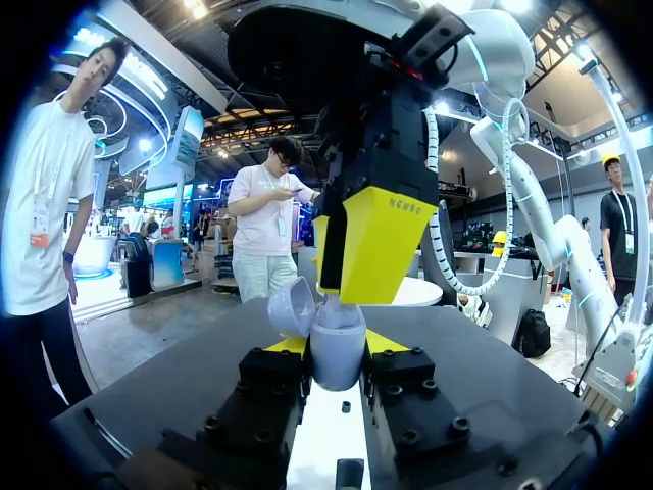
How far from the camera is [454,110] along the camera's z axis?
2671 millimetres

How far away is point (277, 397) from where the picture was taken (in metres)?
0.054

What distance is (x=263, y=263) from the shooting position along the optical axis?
110.0 centimetres

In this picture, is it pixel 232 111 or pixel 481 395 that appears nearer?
pixel 481 395

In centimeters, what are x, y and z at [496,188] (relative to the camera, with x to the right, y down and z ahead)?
(391.6, -150.7, 403.1)

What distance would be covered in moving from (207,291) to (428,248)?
3243 millimetres

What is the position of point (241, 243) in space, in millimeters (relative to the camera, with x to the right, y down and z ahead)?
(-512, -35, 1081)

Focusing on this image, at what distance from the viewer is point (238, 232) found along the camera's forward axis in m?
1.103

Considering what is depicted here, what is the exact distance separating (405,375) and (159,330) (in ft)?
7.382

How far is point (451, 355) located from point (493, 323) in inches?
72.63

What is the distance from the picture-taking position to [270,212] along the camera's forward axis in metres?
1.127

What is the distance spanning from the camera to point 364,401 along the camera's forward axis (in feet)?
0.721

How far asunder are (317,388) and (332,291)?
0.224 meters

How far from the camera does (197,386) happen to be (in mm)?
202

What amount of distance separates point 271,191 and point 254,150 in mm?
5189

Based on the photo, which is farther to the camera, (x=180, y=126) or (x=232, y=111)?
(x=232, y=111)

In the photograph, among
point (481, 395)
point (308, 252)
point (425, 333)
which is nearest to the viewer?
point (481, 395)

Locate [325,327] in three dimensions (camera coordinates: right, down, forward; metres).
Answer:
(-0.004, 0.029, 0.078)

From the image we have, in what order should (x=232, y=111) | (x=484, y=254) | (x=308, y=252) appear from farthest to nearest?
(x=232, y=111), (x=484, y=254), (x=308, y=252)

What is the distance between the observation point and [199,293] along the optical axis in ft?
9.203

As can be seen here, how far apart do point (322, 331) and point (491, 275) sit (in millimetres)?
2261

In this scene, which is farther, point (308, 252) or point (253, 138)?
point (253, 138)

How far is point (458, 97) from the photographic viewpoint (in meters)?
2.520
